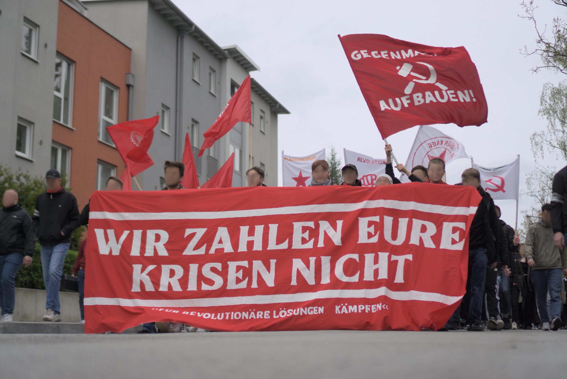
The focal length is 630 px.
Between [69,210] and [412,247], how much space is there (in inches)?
186

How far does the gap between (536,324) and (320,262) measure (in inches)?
279

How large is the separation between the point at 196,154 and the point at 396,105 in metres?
22.3

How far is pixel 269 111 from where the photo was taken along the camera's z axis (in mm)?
41281

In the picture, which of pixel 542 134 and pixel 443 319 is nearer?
pixel 443 319

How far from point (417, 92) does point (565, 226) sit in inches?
97.7

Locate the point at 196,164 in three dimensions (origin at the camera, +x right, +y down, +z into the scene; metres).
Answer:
(-4.11, -1.20, 29.72)

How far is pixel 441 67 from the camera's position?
8234mm

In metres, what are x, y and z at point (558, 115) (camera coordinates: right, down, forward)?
(14.86, -4.02, 34.12)

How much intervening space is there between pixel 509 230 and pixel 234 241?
5077 millimetres

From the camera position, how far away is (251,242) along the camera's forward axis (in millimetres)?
6832

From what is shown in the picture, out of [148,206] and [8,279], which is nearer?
[148,206]

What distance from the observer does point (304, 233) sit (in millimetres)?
6816

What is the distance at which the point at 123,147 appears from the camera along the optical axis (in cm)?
911

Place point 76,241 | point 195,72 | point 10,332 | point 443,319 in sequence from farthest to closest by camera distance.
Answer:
point 195,72 > point 76,241 > point 10,332 > point 443,319

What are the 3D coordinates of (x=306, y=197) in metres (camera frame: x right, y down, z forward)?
(0.25, 0.09, 6.96)

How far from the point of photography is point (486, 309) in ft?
32.2

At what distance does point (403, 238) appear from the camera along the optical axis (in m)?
6.68

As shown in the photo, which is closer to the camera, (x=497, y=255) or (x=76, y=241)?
(x=497, y=255)

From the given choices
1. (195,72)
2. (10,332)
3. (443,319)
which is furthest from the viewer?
(195,72)

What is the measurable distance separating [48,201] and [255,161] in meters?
29.8

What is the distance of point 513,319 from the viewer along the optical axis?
11.0 meters

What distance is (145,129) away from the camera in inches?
362
